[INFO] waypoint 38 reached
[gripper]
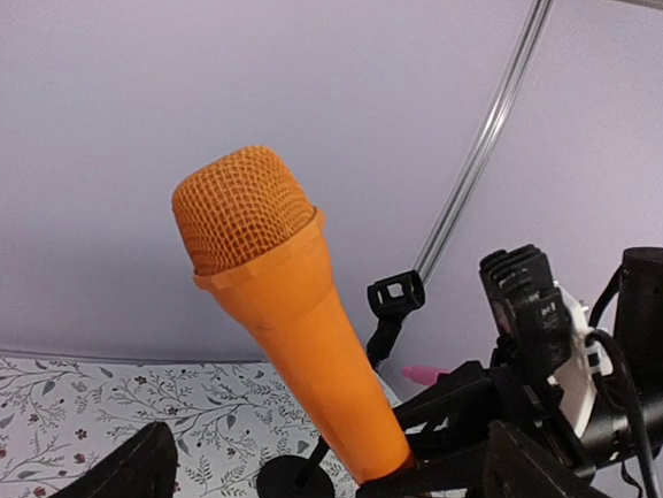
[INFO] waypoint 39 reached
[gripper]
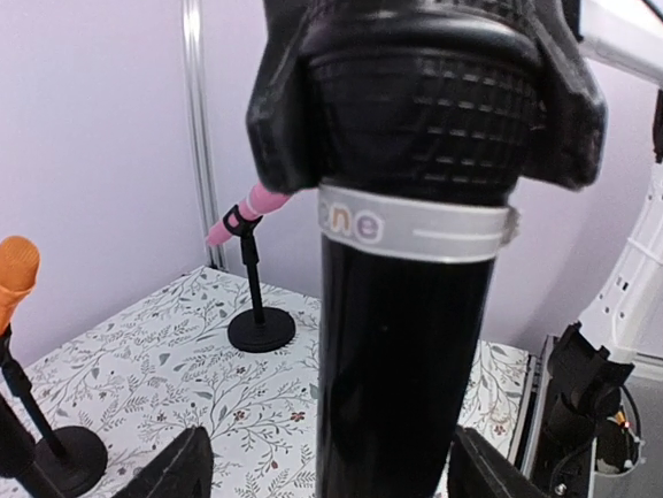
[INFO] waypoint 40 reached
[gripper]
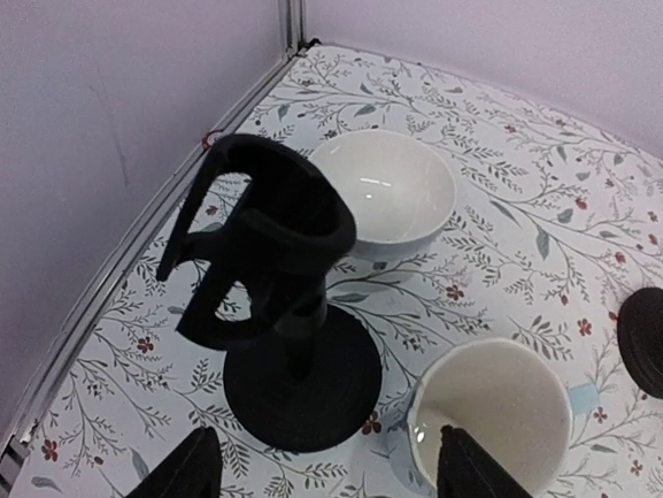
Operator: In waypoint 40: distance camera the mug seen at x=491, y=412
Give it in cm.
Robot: 17.1
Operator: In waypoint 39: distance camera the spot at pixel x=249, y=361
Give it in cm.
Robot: 55.9
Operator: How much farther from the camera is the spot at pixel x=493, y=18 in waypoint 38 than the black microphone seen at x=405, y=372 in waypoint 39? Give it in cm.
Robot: 55.1
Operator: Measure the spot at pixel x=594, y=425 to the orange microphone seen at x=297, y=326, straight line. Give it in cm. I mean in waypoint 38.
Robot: 15.9
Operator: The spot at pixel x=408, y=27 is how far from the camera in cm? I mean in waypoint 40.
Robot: 48.7
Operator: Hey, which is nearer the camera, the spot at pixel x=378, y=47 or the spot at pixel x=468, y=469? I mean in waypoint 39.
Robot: spot at pixel x=378, y=47
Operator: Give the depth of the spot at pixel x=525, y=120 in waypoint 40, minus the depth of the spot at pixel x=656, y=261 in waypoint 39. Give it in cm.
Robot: 17.8
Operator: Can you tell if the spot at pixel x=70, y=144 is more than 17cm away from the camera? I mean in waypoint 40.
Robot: yep
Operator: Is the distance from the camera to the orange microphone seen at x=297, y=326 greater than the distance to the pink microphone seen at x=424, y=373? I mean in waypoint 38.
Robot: nope
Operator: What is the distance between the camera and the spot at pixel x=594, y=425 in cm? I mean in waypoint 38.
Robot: 15.2
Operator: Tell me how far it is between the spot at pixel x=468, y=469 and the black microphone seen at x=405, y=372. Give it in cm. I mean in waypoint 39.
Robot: 3.4
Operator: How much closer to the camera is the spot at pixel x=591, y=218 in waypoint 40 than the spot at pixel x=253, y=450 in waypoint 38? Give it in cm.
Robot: 15.7
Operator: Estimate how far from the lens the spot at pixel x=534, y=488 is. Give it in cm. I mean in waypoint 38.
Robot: 6.5
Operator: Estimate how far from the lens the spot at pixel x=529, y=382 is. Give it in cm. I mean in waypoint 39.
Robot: 48.5
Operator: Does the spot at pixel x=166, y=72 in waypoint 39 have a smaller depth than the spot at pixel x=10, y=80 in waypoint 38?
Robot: nope
